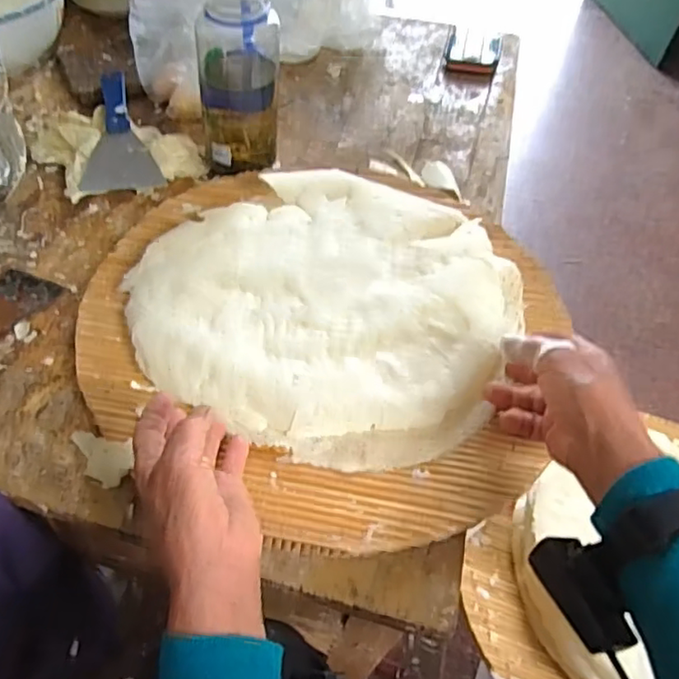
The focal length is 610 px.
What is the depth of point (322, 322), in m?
0.55
